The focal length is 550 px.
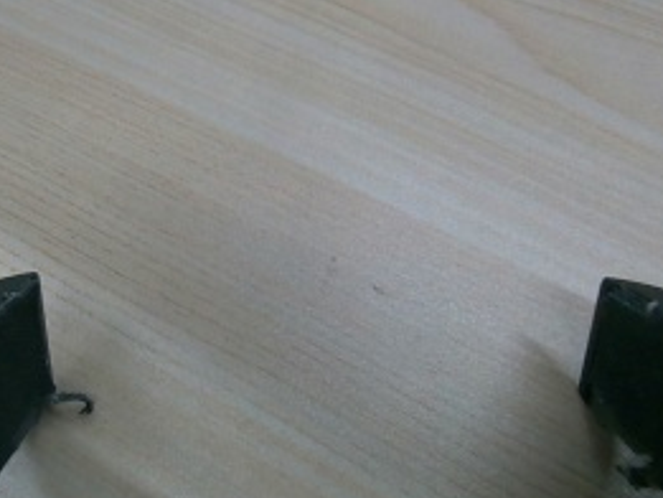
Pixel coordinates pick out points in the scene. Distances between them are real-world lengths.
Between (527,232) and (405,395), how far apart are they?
44 mm

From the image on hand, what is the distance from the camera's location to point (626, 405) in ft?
0.271

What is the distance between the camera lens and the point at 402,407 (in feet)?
0.328

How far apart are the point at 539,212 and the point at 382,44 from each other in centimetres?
5.6

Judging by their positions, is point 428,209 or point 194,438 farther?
point 428,209

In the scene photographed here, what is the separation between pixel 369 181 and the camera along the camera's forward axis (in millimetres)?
122

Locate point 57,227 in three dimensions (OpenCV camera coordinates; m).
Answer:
(-0.057, -0.005, 0.108)

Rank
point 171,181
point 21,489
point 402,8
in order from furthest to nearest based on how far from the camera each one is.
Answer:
point 402,8 > point 171,181 > point 21,489

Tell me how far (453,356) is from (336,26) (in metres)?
0.087

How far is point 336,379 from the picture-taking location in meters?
0.101

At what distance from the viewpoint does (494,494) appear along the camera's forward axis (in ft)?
0.312

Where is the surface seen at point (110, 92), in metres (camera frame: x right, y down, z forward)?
(-0.052, -0.037, 0.125)

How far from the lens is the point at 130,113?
12.3 centimetres

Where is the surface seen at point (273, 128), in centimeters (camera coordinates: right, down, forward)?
(-1.4, -2.7, 12.5)

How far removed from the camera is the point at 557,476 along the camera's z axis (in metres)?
0.098

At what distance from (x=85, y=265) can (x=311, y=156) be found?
0.175ft

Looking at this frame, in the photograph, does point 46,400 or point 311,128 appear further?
point 311,128

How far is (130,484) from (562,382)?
0.079 meters

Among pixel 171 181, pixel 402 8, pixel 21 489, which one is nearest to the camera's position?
pixel 21 489

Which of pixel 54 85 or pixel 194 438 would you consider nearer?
pixel 194 438

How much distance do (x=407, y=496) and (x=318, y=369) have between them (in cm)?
2.6

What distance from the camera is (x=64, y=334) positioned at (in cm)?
9.9

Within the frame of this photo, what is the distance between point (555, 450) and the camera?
0.328 feet
